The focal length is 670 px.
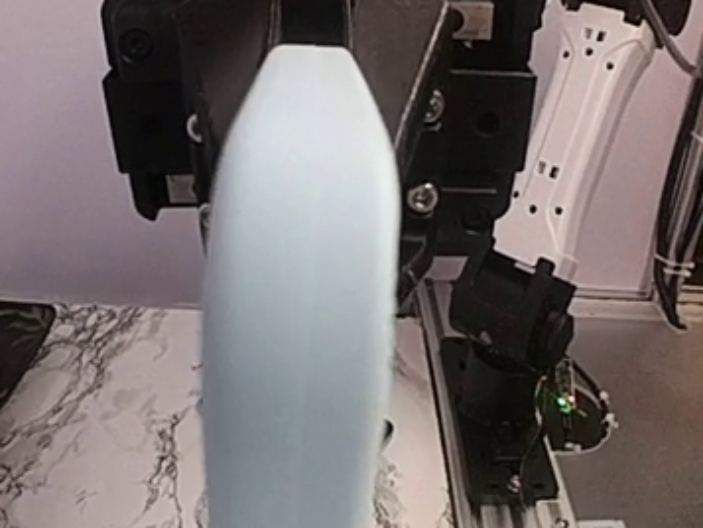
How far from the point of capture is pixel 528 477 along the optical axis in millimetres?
467

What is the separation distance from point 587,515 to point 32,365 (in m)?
0.482

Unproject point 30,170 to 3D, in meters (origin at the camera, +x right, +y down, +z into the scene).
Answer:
(-0.343, -0.104, 0.653)

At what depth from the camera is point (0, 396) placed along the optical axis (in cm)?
48.9

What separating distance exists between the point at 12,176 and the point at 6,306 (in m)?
0.157

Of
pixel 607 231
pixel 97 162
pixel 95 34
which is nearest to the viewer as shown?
pixel 95 34

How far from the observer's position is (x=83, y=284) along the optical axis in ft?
2.345

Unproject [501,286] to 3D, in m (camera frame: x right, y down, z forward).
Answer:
(0.103, 0.015, 0.452)

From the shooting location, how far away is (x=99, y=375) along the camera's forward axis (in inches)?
21.39

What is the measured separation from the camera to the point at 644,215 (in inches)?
27.28

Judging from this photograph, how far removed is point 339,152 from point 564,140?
426 mm

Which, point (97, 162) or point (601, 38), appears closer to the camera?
point (601, 38)

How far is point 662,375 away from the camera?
1.969ft

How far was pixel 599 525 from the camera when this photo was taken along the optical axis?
0.437 m

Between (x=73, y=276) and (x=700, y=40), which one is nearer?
(x=700, y=40)

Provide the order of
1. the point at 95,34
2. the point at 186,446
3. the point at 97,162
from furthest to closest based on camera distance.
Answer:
the point at 97,162 → the point at 95,34 → the point at 186,446

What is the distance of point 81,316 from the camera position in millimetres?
622

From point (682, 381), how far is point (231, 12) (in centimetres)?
60.6

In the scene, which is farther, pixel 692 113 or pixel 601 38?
pixel 692 113

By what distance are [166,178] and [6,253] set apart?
2.085 ft

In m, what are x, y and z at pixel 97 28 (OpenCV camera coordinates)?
(-0.242, -0.232, 0.587)

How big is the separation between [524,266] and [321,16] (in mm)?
348

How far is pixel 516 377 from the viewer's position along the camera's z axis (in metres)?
0.482
